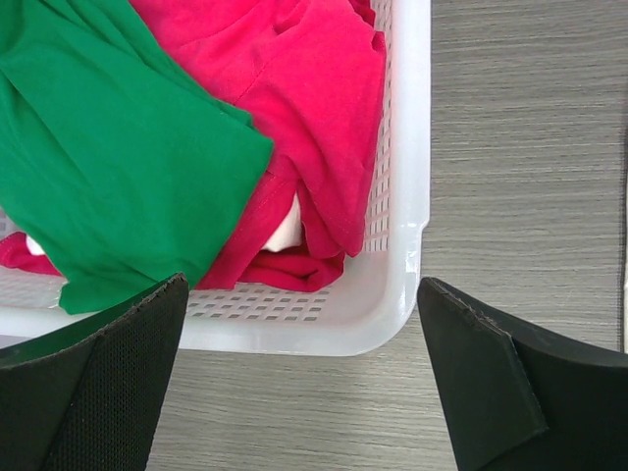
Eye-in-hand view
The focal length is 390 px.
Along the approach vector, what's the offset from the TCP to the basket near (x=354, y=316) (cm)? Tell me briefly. Approx. 0.9 centimetres.
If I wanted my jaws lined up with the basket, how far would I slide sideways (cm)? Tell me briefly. 2.3 centimetres to the right.
